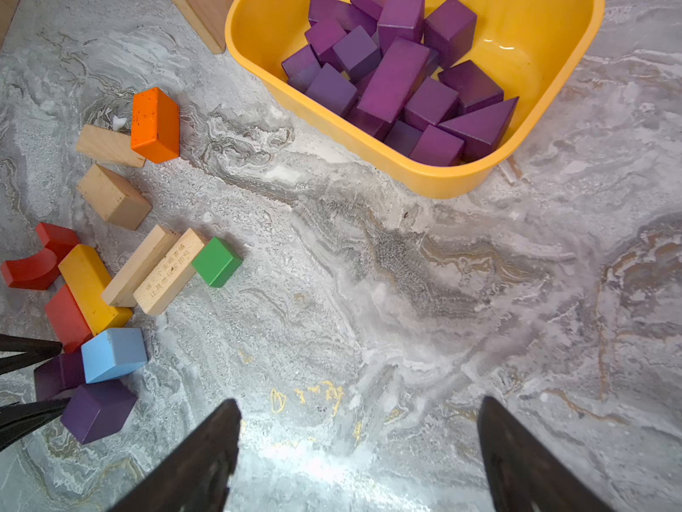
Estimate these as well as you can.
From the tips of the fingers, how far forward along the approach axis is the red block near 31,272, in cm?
18.0 centimeters
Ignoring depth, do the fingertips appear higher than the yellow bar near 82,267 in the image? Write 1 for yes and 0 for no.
0
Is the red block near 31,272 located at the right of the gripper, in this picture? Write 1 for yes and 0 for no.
0
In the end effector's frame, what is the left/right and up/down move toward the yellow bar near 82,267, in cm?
left: 26.0 centimeters / down: 4.7 centimeters
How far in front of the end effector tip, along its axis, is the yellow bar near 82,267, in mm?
173 millimeters
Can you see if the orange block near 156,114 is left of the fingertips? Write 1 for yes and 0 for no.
1
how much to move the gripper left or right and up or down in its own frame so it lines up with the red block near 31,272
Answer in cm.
left: 32.1 centimeters / down: 5.7 centimeters
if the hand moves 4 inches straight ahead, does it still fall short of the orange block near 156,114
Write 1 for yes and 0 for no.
1
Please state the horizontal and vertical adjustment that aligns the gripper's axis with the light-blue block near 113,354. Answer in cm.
left: 19.2 centimeters / down: 8.2 centimeters
